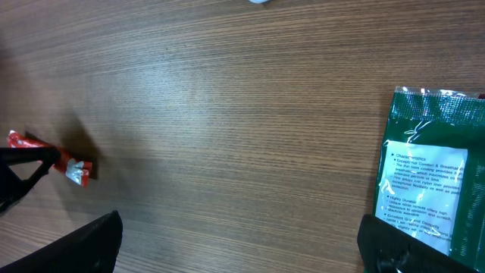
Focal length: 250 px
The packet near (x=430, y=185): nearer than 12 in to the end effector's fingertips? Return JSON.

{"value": true}

